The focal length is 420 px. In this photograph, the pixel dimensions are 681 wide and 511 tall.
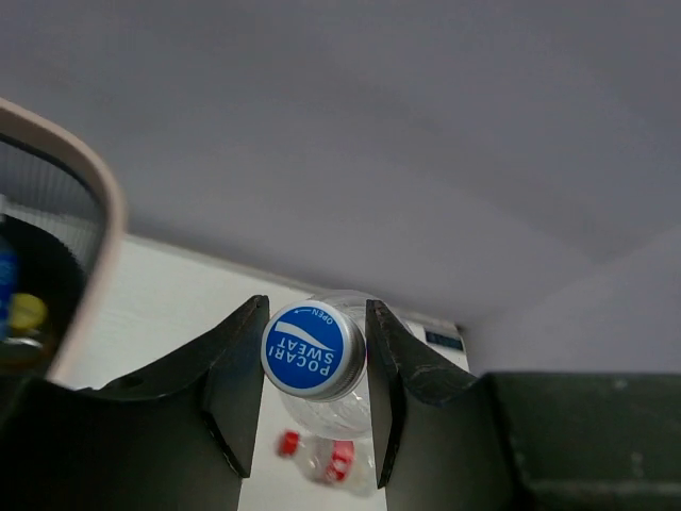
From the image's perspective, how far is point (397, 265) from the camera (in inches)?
28.23

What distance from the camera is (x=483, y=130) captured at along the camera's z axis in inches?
19.13

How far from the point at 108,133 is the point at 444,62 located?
37.8 cm

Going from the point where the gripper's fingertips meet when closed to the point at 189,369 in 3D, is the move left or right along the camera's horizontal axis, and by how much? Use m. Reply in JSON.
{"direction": "left", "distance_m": 0.023}

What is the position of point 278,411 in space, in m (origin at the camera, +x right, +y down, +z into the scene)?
(-0.078, 0.217, 0.597)

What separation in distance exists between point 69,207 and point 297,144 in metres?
0.26

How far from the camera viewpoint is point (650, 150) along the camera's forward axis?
517 millimetres

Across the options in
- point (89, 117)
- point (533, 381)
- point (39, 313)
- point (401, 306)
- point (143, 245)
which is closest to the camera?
point (533, 381)

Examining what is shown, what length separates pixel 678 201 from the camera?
23.47 inches

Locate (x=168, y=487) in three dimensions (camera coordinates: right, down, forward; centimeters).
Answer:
(-2.6, 3.6, 6.6)

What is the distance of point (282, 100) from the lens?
44.7cm

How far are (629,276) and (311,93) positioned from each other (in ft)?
1.98

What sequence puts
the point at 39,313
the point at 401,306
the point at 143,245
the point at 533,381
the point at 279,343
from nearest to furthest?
the point at 533,381
the point at 279,343
the point at 39,313
the point at 143,245
the point at 401,306

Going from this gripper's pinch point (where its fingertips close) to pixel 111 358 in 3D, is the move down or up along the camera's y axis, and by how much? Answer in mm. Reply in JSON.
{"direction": "down", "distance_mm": 105}

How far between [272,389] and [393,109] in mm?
414

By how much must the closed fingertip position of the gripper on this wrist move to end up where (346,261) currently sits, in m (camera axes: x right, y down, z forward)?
(0.029, -0.014, 0.554)

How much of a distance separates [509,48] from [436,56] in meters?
0.07

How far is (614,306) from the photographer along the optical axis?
2.268 ft

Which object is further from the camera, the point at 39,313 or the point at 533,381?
the point at 39,313

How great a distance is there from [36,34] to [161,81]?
0.11m

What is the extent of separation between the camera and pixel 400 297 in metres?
0.81

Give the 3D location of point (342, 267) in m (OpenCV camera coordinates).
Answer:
(0.017, 0.014, 0.719)

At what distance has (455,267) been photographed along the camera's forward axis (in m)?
0.73

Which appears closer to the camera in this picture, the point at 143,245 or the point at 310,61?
the point at 310,61

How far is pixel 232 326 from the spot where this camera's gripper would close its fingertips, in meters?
0.04

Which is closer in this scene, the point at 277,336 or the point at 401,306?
the point at 277,336

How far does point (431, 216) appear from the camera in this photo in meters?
0.61
